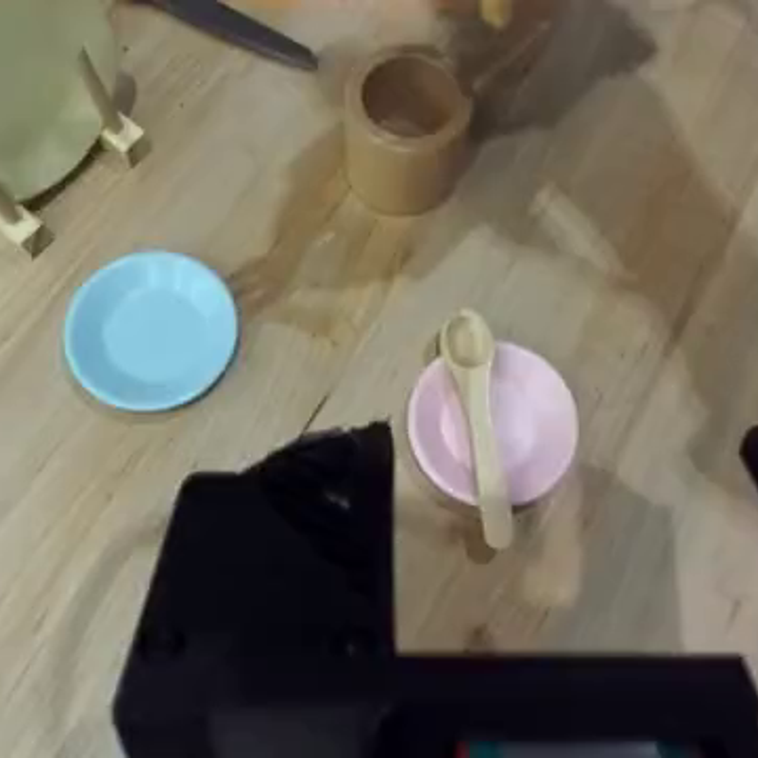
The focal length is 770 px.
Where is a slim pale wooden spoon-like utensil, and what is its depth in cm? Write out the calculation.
Position in the image: (472, 422)
Edge pixels: (463, 310), (487, 545)
Span in pixels = √((487 - 463)² + (545 - 310)²) = 236 px
True span ≈ 11.0 cm
Depth = focal length · true span / span in pixels = 770 · 11.0 / 236 = 35.9 cm
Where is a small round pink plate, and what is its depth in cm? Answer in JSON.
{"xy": [521, 413], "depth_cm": 36.0}
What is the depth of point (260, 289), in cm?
37.6
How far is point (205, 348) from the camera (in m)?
0.359
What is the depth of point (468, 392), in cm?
35.3
